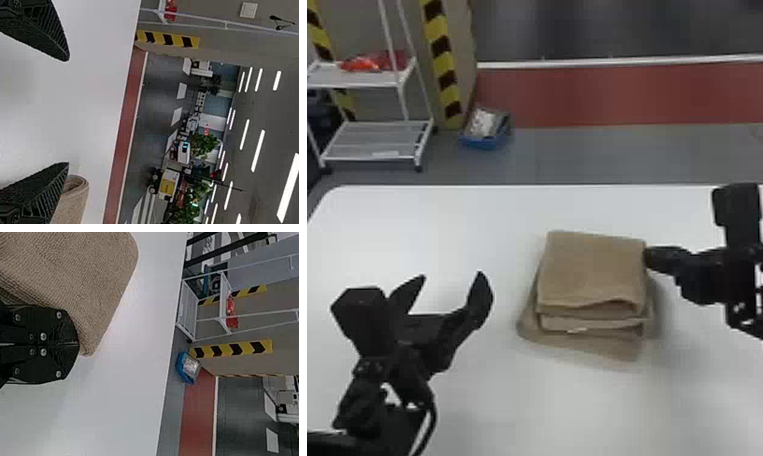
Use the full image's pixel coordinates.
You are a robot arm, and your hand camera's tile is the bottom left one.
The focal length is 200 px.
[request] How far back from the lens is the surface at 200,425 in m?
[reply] 2.37
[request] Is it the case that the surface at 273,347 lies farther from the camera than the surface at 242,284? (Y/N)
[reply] N.
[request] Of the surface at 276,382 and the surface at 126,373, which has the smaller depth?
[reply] surface at 126,373
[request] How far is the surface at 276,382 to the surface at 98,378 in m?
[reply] 6.65
